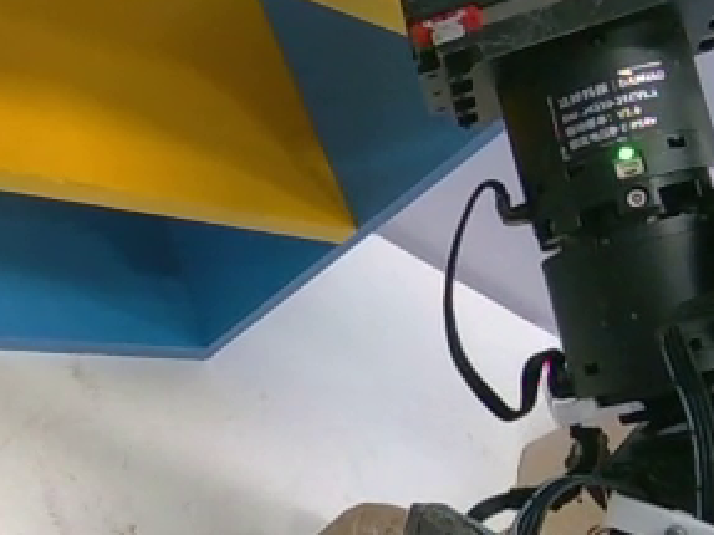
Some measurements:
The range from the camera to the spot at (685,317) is 0.33 m.
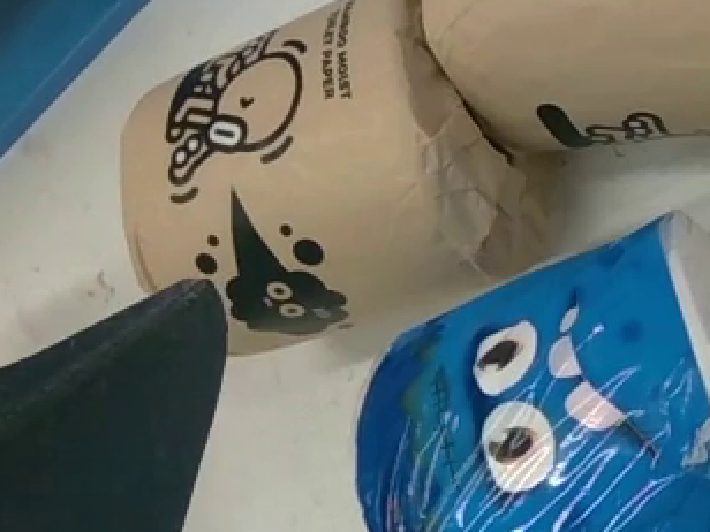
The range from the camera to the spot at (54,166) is 0.53 m.
